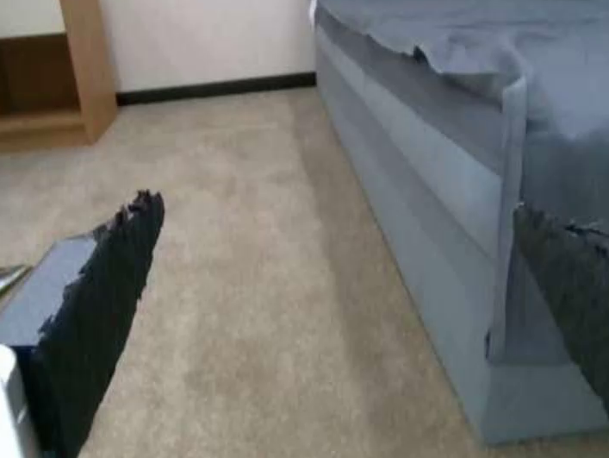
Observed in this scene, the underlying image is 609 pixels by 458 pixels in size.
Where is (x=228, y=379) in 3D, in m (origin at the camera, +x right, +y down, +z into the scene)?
(-0.105, 0.158, 0.587)

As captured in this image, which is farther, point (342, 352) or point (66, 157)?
point (66, 157)

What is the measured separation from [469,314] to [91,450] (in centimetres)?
46.2

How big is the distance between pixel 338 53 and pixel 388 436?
0.745 m

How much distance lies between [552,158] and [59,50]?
1686 millimetres

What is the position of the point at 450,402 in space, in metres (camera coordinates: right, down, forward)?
(0.187, 0.166, 0.540)

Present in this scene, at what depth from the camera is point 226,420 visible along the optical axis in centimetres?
53.6

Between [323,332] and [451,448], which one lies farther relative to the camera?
[323,332]

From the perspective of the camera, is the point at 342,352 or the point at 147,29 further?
the point at 147,29

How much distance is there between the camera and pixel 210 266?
2.644ft

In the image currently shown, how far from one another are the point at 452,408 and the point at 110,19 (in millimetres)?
1653

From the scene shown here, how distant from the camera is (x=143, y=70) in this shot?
169.5 centimetres

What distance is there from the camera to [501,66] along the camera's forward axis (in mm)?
383

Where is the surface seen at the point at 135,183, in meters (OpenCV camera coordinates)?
(-0.458, -0.094, 1.129)

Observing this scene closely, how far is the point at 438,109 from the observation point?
0.491 m

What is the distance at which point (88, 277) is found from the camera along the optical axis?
0.077m

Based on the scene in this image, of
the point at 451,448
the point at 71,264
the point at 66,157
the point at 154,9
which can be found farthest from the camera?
the point at 154,9

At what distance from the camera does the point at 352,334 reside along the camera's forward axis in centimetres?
64.4

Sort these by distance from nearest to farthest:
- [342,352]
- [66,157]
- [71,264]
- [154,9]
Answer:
[71,264] < [342,352] < [66,157] < [154,9]

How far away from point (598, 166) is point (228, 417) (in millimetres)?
446

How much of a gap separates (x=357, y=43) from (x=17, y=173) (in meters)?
1.044

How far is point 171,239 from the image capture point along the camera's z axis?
0.886m

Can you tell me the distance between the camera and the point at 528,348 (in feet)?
1.164
